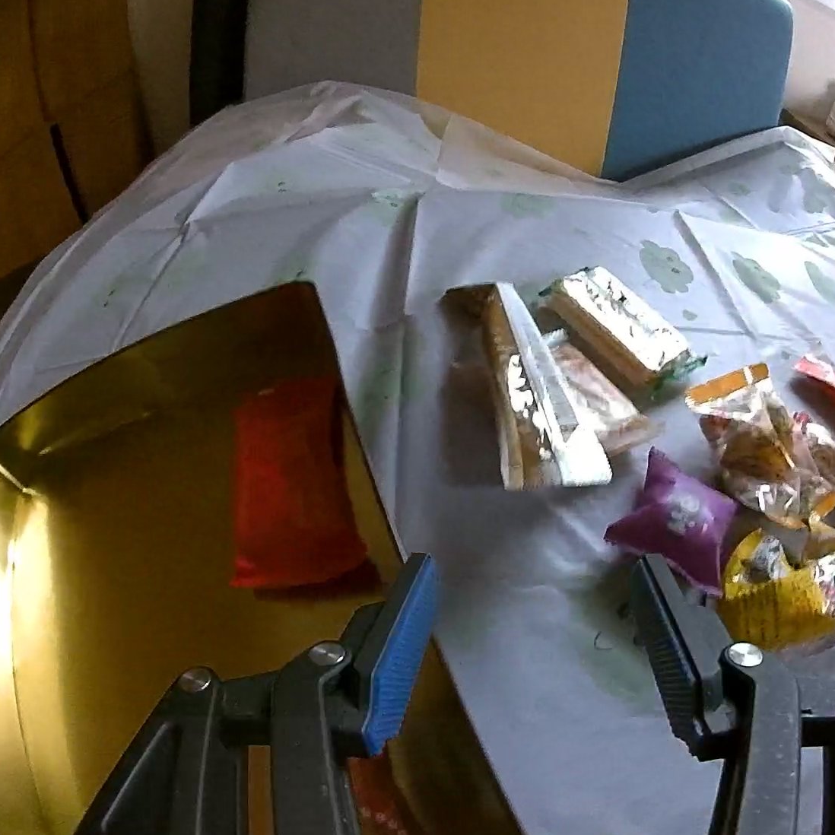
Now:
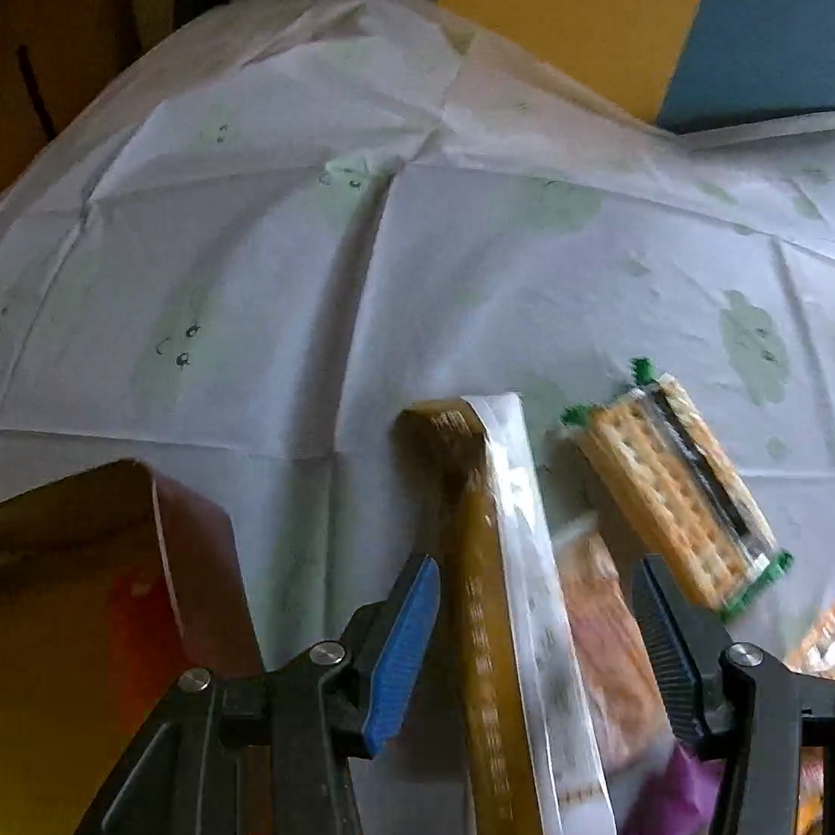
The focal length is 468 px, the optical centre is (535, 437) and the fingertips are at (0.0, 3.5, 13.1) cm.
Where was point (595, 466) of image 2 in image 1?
[563, 315]
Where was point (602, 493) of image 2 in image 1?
[570, 328]
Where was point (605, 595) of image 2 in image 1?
[576, 360]
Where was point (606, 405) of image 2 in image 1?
[566, 277]
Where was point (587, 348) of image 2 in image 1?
[552, 269]
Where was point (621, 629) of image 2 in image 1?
[588, 370]
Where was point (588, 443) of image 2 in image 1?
[557, 303]
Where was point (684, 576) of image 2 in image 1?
[627, 360]
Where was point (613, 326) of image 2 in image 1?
[568, 258]
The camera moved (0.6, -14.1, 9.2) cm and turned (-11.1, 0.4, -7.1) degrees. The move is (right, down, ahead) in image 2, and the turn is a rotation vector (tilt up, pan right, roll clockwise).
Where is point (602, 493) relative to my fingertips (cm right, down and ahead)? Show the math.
In image 1: (570, 328)
Lens distortion: small
With the camera's turn undone = (570, 328) rotated by (11.1, -0.4, 7.1) degrees = (589, 232)
Parallax in y = 232 − 493 = -261 px
Pixels from centre = 232 − 437 = -205 px
Depth = (focal length × move down − pixels from centre × move ahead) ÷ parallax = (468 × (-14.1) − (-205) × 9.2) ÷ (-261) = (-6598.8 − (-1886)) ÷ (-261) = -4712.8 ÷ (-261) = 18.1 cm
Right of the camera = (x − centre x) × depth ÷ focal length = (602 − 535) × 18.1 ÷ 468 = 2.6 cm
Down from the camera = (y − centre y) × depth ÷ focal length = (493 − 437) × 18.1 ÷ 468 = 2.2 cm
Offset = (right, down, depth) − fingertips = (2.6, 2.2, 18.1) − (0.0, 3.5, 13.1) = (2.6, -1.3, 5.0) cm
Would the fingertips close on that exact spot? no
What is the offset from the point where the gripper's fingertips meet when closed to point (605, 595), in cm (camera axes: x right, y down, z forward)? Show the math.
In image 1: (576, 360)
Lens distortion: small
With the camera's turn undone = (576, 360) rotated by (11.1, -0.4, 7.1) degrees = (590, 269)
Parallax in y = 269 − 595 = -326 px
Pixels from centre = 269 − 437 = -168 px
Depth = (focal length × move down − pixels from centre × move ahead) ÷ parallax = (468 × (-14.1) − (-168) × 9.2) ÷ (-326) = (-6598.8 − (-1545.6)) ÷ (-326) = -5053.2 ÷ (-326) = 15.5 cm
Right of the camera ≈ 2.5 cm
Down from the camera ≈ 5.5 cm
Offset = (right, down, depth) − fingertips = (2.5, 5.5, 15.5) − (0.0, 3.5, 13.1) = (2.5, 2.0, 2.4) cm
Would the fingertips close on that exact spot? no
